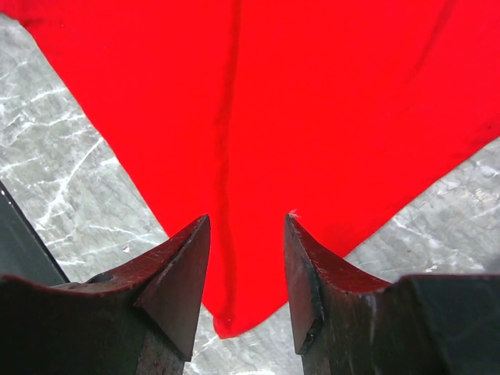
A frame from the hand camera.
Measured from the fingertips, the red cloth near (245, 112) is 13.1 cm away.
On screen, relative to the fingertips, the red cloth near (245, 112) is higher.
